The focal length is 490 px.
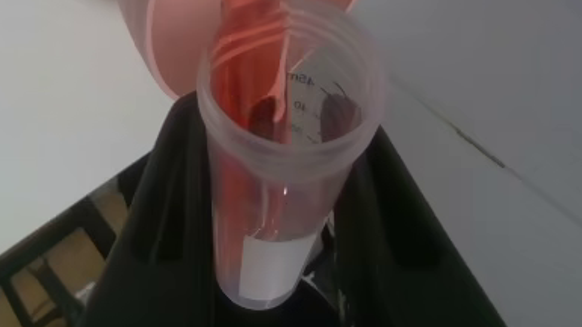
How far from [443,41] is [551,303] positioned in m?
0.259

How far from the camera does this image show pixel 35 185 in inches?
12.10

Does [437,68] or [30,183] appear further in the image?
[437,68]

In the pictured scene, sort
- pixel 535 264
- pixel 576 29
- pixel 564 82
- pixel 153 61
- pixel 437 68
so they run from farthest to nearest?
pixel 535 264, pixel 437 68, pixel 564 82, pixel 576 29, pixel 153 61

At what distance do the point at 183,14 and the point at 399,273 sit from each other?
0.699ft

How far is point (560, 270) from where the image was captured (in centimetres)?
42.6

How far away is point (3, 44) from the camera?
0.723 feet

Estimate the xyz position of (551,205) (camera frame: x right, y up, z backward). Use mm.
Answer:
(189, -30, -389)

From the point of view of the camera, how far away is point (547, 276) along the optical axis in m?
0.443

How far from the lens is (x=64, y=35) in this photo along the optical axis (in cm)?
24.3

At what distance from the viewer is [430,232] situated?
87mm

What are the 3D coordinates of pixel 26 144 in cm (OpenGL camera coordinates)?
(-15.9, 1.1, -27.7)

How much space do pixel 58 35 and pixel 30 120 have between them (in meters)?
0.057

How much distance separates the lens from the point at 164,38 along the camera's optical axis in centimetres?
24.1

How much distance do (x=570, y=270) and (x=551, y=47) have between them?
19.8 centimetres

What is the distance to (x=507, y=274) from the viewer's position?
0.488 m

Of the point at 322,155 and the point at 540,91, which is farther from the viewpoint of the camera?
the point at 540,91

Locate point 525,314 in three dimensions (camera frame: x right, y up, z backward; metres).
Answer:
(0.220, -0.142, -0.506)

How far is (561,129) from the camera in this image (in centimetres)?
33.8

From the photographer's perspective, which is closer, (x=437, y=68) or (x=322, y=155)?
(x=322, y=155)

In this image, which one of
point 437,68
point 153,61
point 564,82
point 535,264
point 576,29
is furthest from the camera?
point 535,264

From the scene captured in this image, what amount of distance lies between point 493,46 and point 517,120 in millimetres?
58
